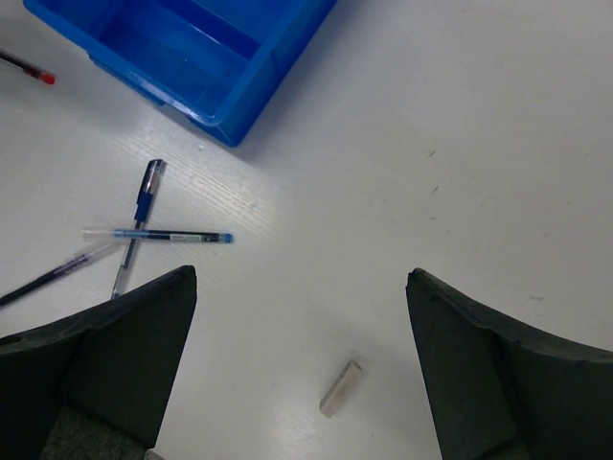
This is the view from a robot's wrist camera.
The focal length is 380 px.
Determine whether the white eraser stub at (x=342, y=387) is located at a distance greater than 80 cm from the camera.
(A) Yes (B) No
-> (B) No
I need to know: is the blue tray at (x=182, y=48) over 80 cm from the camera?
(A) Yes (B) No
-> (B) No
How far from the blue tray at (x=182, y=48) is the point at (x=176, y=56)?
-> 1.0 cm.
